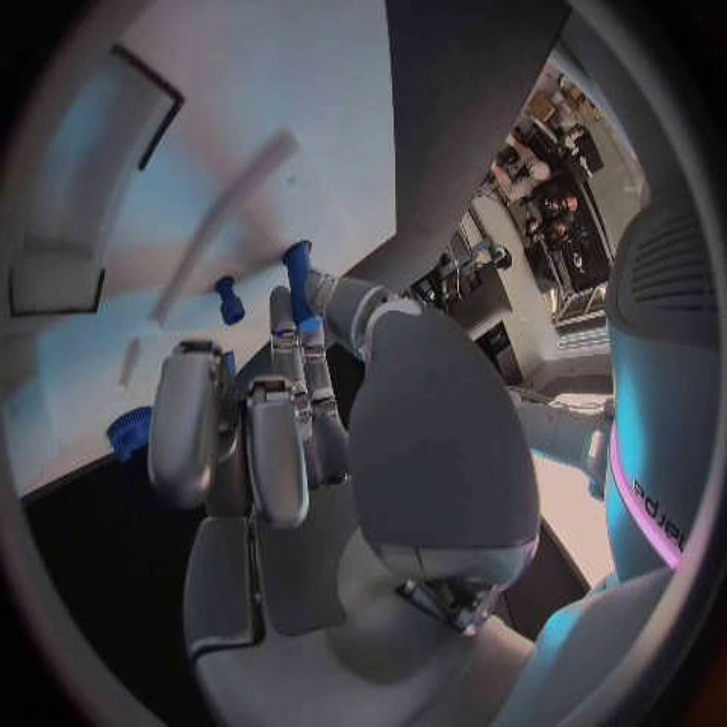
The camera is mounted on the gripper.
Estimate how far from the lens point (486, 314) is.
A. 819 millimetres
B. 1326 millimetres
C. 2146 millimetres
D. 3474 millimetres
B. 1326 millimetres
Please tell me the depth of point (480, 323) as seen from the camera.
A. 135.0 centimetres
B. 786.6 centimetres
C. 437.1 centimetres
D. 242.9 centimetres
A. 135.0 centimetres
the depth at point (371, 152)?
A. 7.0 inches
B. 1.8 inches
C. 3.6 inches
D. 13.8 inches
C. 3.6 inches
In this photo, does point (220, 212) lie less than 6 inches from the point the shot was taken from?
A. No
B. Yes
B. Yes
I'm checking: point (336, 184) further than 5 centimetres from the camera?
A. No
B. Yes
B. Yes
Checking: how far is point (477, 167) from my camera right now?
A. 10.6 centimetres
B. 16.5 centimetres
B. 16.5 centimetres
